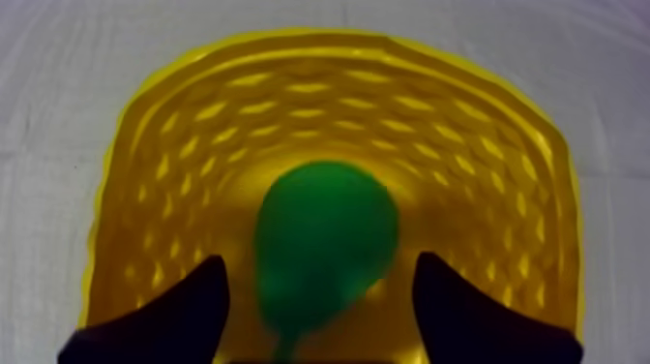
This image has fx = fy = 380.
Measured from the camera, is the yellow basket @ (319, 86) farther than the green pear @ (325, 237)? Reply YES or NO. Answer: NO
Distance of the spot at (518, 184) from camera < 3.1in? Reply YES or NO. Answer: NO
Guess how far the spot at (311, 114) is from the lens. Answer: About 7.3in
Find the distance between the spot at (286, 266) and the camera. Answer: About 8.1in
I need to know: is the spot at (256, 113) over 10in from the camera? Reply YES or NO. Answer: NO
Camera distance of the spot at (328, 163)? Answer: About 8.8in
